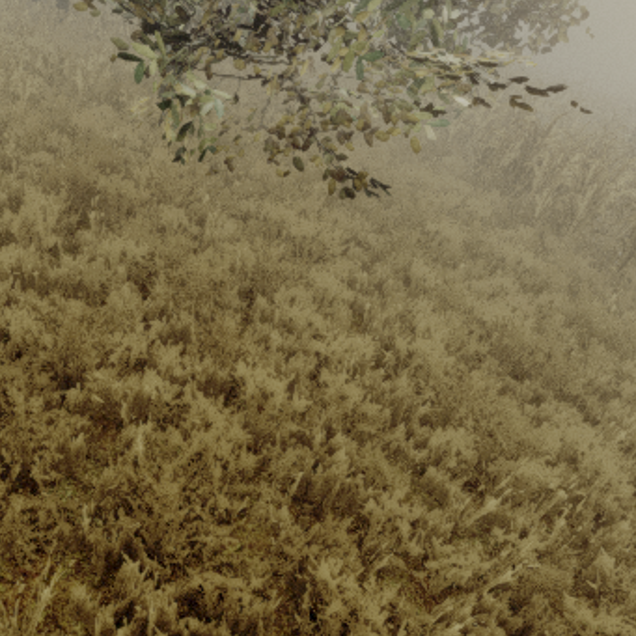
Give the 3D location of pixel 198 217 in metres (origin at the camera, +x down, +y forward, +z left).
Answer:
(-1.30, 7.89, 1.61)

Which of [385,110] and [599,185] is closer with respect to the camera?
[385,110]

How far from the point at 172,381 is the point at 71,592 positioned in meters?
2.00

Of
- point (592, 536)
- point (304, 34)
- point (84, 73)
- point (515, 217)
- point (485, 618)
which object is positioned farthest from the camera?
point (515, 217)

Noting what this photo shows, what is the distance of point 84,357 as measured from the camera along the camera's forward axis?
4518 millimetres

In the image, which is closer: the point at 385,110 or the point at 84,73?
the point at 385,110

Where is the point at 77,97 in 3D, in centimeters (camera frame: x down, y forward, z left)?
(-381, 1034, 424)

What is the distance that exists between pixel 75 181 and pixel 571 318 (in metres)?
6.83

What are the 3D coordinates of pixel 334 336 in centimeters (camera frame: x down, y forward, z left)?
(22, 615, -13)

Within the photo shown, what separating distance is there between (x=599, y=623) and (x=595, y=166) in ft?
36.5

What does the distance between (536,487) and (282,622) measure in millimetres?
2476

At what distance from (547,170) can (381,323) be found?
738 centimetres

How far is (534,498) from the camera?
5.53m

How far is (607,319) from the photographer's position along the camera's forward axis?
831cm

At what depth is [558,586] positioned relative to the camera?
4153 millimetres

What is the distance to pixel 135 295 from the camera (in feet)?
17.4

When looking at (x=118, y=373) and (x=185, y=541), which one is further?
(x=118, y=373)

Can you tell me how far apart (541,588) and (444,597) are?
0.66 m

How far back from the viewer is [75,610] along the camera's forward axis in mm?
2973

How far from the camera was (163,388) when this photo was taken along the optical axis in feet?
14.5

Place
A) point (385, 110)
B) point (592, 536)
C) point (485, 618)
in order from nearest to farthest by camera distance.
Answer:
1. point (485, 618)
2. point (592, 536)
3. point (385, 110)

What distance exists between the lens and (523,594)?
4.22 m
